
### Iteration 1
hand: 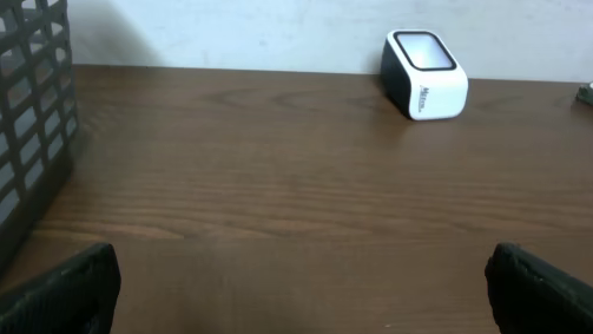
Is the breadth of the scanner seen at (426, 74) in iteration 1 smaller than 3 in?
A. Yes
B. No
B.


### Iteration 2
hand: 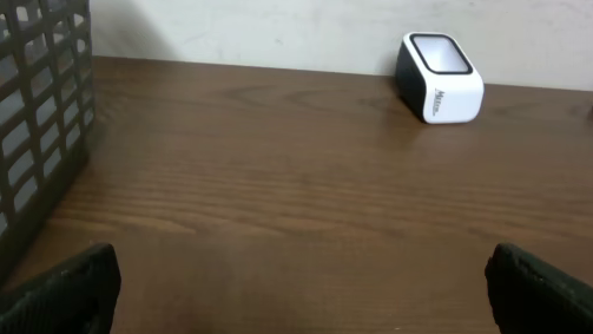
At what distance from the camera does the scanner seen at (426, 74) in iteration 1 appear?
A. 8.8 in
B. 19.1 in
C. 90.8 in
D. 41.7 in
B.

